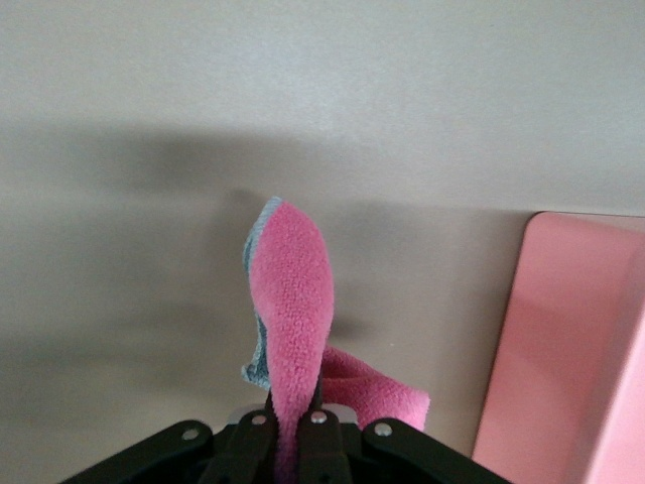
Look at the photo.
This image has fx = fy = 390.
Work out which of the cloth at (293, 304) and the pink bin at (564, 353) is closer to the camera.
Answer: the cloth
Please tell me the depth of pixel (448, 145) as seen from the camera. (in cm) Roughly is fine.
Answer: 23 cm
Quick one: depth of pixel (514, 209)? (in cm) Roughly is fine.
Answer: 25 cm
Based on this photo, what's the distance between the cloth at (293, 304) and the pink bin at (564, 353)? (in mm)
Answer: 158 mm
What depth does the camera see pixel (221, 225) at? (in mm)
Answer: 224 mm
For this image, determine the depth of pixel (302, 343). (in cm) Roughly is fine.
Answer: 13 cm
